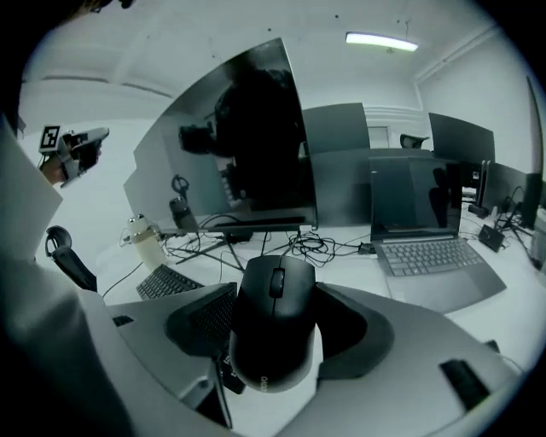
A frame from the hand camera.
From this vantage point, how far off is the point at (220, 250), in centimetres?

45.4 centimetres

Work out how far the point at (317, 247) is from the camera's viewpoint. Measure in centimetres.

36.5 centimetres

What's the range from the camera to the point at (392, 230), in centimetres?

31.4 centimetres

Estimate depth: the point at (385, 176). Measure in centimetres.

30.7 centimetres

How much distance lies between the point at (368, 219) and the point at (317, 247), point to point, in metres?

0.225 metres

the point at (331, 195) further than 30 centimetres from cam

yes

